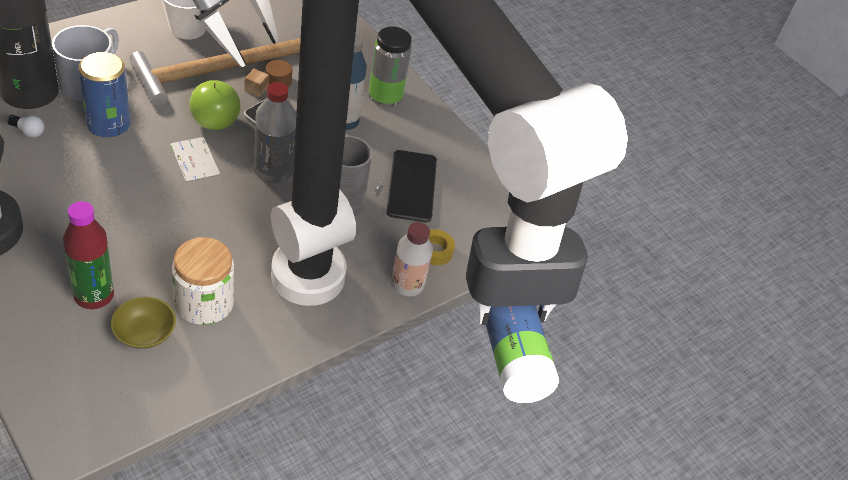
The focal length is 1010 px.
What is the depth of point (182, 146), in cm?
158.0
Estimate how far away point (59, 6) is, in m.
2.919
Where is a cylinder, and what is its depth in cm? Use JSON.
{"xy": [279, 72], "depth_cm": 168.5}
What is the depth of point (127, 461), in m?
1.234
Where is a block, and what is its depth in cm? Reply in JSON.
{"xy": [256, 82], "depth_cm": 166.2}
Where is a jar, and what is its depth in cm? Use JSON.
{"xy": [203, 280], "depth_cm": 129.4}
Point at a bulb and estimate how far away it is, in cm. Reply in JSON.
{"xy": [27, 125], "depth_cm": 152.2}
